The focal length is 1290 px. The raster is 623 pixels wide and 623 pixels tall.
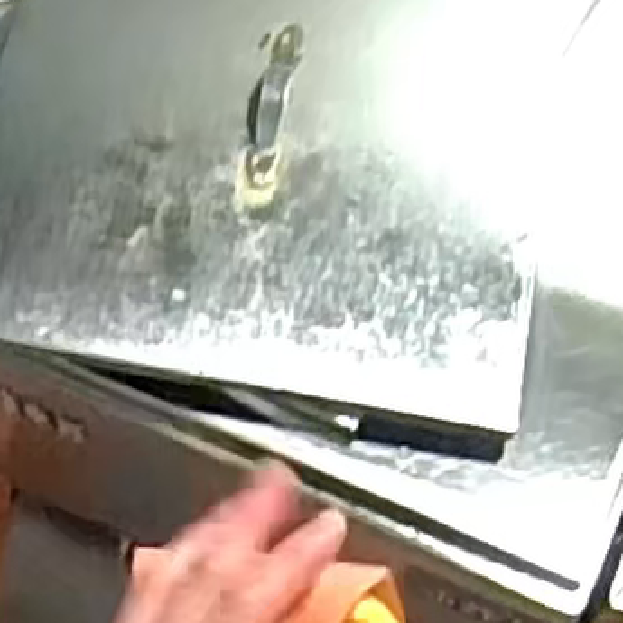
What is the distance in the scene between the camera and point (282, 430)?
1.856ft

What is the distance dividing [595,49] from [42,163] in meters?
0.27

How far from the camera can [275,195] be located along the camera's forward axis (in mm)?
587

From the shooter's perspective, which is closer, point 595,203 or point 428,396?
point 428,396

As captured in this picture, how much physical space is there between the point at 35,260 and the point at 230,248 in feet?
0.28

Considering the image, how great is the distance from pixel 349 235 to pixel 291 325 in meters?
0.05

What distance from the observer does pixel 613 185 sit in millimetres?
616

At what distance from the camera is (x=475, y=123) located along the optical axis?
620mm

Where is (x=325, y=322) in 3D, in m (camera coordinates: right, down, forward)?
(0.006, 0.005, 0.561)

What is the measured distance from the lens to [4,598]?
0.71 m

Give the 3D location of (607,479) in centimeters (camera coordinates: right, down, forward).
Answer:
(12.8, 7.3, 56.9)

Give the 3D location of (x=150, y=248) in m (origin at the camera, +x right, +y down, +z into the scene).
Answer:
(-0.071, -0.028, 0.572)

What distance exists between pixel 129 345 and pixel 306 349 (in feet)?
0.25

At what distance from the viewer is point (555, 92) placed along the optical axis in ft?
2.09

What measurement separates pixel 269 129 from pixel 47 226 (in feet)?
0.36

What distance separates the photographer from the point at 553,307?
58.6cm

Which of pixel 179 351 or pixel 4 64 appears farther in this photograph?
pixel 4 64

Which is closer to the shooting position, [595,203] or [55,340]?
[55,340]

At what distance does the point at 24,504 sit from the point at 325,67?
310 millimetres

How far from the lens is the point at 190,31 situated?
2.044ft

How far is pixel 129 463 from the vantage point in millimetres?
726
